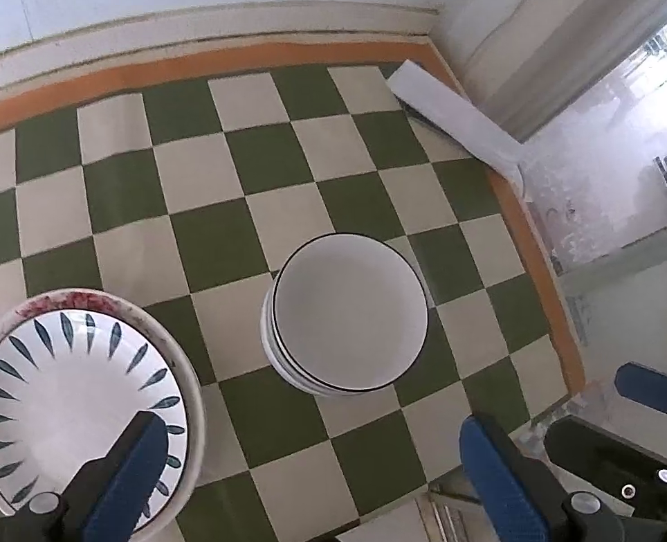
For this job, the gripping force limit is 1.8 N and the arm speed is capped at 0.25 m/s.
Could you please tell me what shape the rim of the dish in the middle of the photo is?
The rim is round.

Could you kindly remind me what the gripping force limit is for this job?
1.8 N

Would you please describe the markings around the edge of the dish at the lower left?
It has a ring of dark blue, leaf-shaped marks pointing inward.

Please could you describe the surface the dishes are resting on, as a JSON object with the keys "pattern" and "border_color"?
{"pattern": "checkered", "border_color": "orange"}

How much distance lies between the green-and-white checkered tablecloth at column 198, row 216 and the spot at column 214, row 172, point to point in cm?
5.1

